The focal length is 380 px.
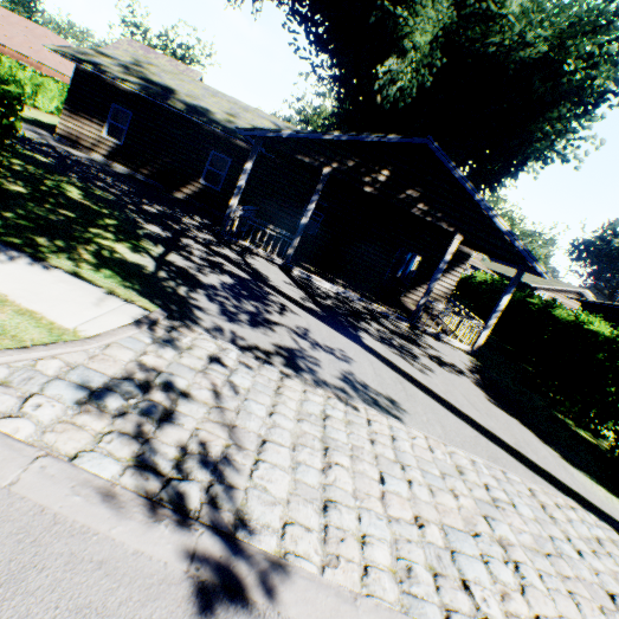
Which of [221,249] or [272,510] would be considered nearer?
[272,510]

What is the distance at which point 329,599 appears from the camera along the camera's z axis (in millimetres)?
2957

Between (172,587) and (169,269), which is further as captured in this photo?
(169,269)

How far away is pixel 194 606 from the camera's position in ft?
8.24

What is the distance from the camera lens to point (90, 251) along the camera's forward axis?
7.02m

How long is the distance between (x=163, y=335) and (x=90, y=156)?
1638 centimetres

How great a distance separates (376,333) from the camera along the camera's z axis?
426 inches

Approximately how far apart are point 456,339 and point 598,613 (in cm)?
1023

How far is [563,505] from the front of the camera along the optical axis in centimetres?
611

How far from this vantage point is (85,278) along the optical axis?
5717mm

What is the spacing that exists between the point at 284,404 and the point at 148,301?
2.82 metres

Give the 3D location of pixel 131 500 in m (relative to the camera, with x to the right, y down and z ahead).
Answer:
(-1.34, 1.42, 2.96)

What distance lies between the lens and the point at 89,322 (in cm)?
469

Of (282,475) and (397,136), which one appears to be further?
(397,136)

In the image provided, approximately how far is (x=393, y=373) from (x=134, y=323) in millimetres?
5374

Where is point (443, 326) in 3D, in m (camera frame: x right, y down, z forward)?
(5.77, 0.66, 16.44)

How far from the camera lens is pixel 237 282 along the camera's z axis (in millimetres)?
9354

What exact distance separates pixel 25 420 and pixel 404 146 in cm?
1219

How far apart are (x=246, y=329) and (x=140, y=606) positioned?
4769 mm

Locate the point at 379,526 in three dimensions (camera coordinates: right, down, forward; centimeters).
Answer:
(68, 209, 383)

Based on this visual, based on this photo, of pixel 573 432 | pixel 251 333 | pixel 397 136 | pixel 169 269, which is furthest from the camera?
pixel 397 136

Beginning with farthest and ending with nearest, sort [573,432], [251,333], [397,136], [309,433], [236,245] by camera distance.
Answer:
[236,245] → [397,136] → [573,432] → [251,333] → [309,433]

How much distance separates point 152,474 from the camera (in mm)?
3235
